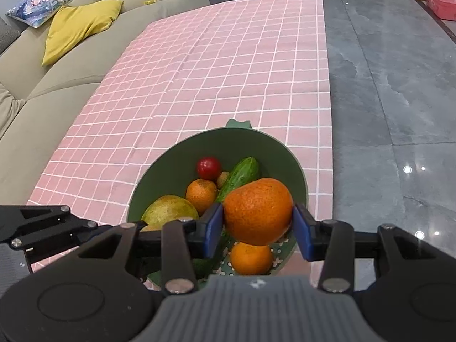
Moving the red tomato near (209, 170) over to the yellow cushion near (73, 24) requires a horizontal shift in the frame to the left.
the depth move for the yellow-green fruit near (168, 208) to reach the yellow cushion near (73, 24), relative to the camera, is farther
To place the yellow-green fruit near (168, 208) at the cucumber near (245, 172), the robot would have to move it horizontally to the right in the image.
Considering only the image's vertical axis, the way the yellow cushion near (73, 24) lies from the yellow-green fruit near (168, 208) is up.
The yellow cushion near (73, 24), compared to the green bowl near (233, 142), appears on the left side in the image.
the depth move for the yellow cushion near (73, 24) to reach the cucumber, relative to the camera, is closer
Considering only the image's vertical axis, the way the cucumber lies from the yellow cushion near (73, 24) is down.
